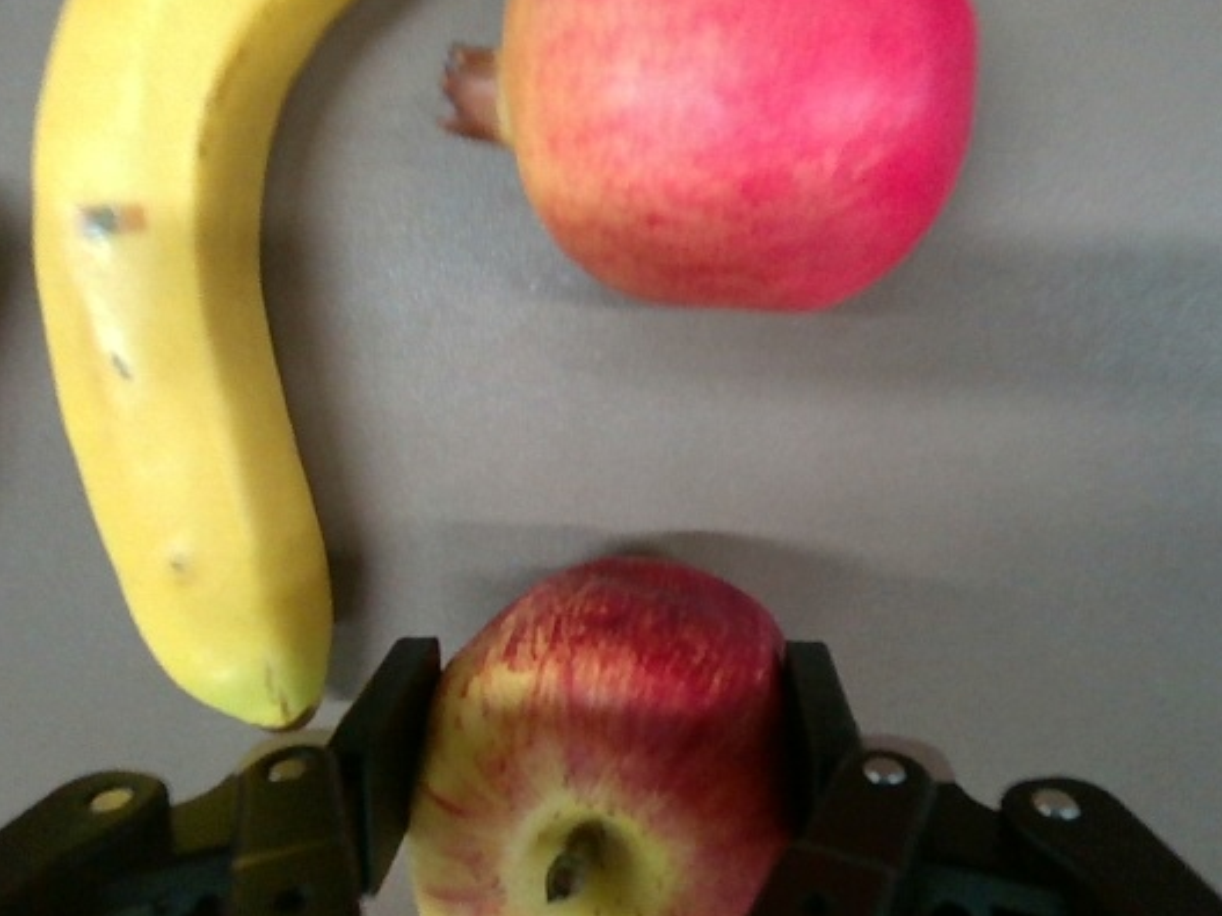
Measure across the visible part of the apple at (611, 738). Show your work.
True size ≈ 5.3 cm
Edge pixels: (427, 738), (782, 738)
Size in the image = 782 - 427 = 355 px
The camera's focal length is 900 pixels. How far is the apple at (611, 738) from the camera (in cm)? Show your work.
Depth = focal length · true size / size in the image = 900 · 5.3 / 355 = 13.4 cm
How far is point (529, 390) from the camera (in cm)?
19.5
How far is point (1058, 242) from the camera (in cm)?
18.2
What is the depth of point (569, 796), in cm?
12.6
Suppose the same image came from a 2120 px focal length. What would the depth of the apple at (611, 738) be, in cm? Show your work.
Depth = focal length · true size / size in the image = 2120 · 5.3 / 355 = 31.7 cm
